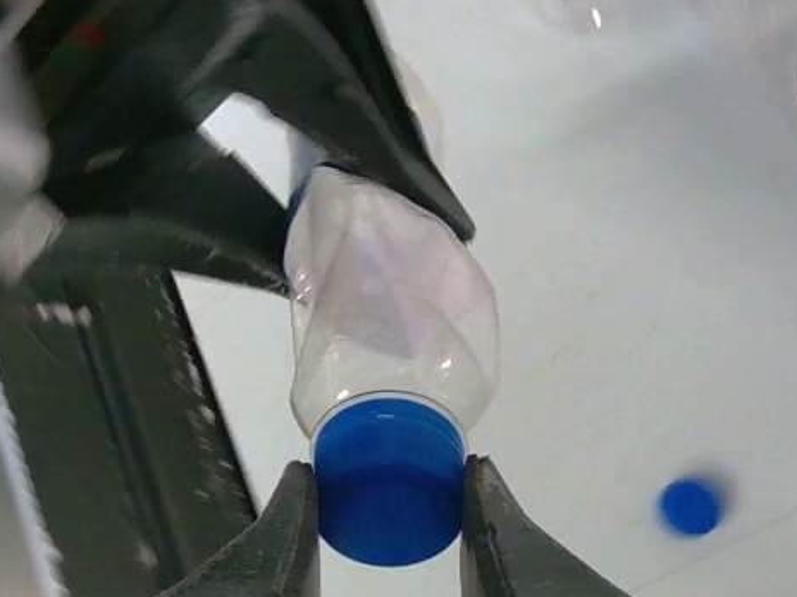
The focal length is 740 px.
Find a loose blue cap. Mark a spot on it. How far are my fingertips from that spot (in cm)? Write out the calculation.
Where the fingertips would meet: pixel (396, 472), depth ~ 14.9 cm
Loose blue cap: pixel (691, 506), depth ~ 38.1 cm
Ahead = object depth - fingertip depth = 38.1 - 14.9 = 23.2 cm
Right of the fingertips ~ 15.1 cm
Down from the fingertips ~ 4.6 cm
Distance = sqrt(ahead**2 + right**2 + down**2) = sqrt(23.2**2 + 15.1**2 + 4.6**2) = 28.1 cm
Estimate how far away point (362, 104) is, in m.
0.172
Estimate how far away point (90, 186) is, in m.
0.162
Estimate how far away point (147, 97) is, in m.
0.155
